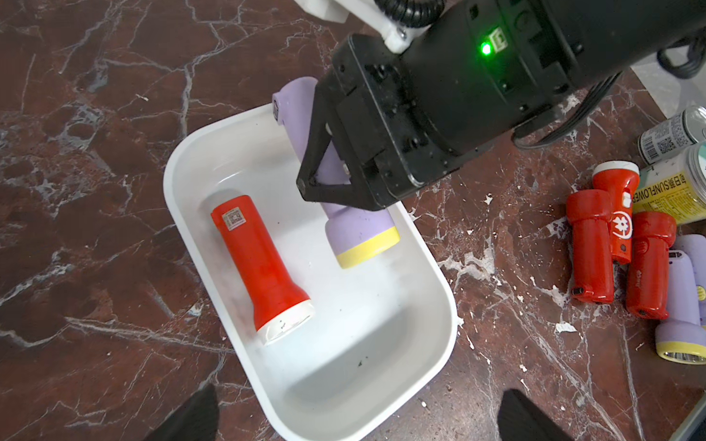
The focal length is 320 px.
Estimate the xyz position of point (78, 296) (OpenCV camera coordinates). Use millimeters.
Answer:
(-218, 56, 260)

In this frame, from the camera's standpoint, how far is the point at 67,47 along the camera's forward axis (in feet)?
1.039

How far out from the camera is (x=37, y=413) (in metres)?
0.233

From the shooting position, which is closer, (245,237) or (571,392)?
(245,237)

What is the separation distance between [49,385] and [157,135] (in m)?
0.206

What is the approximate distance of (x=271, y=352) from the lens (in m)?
0.281

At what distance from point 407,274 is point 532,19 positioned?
8.97 inches

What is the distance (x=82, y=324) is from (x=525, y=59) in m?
0.333

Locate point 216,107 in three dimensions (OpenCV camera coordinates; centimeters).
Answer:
(-14.0, -10.8, 33.6)

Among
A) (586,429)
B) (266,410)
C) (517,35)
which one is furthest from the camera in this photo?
(586,429)

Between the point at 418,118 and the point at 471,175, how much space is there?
27.3 cm

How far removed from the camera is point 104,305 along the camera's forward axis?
0.859 ft

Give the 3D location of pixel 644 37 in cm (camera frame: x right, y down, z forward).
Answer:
(9.1, -5.3, 10.0)

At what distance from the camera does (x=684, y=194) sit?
1.272ft

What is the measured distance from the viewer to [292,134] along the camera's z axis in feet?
0.702

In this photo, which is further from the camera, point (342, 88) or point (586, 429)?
point (586, 429)

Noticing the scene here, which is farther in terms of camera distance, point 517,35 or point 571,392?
point 571,392

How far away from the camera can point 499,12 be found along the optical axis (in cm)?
11.5

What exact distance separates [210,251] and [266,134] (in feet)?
0.361

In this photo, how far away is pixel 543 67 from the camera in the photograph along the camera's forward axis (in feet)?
0.377

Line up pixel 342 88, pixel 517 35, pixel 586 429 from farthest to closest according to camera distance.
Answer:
pixel 586 429, pixel 342 88, pixel 517 35

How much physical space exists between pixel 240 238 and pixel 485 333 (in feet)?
0.849

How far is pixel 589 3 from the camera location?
0.326ft
